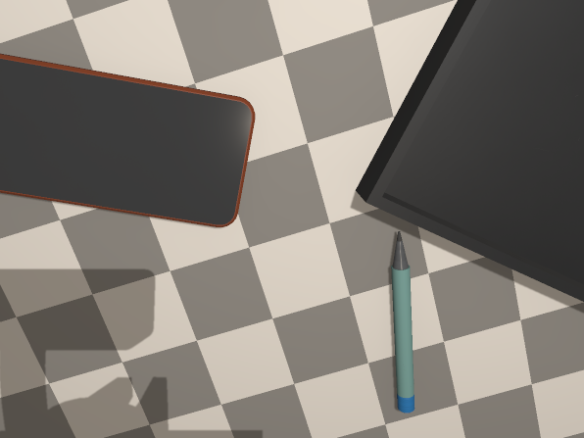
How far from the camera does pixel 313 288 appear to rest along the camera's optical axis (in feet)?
1.079

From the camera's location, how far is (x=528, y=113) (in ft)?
1.006

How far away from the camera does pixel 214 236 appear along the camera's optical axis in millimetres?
312

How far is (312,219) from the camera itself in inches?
12.41

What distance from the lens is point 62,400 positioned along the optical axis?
335 millimetres

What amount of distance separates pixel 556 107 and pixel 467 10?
0.268 feet

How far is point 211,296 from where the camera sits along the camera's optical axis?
323 millimetres

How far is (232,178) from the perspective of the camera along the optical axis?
0.294 metres

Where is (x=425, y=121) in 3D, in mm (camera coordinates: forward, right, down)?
(302, 73, -54)

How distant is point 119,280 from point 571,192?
0.269 m

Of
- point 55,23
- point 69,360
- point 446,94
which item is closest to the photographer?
point 55,23

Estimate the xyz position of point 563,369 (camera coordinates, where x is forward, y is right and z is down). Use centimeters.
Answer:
(36.6, 17.6, 9.8)

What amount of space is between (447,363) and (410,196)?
0.117 m

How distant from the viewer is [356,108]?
298 mm

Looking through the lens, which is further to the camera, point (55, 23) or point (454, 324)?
point (454, 324)

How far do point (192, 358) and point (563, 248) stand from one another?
0.235 meters
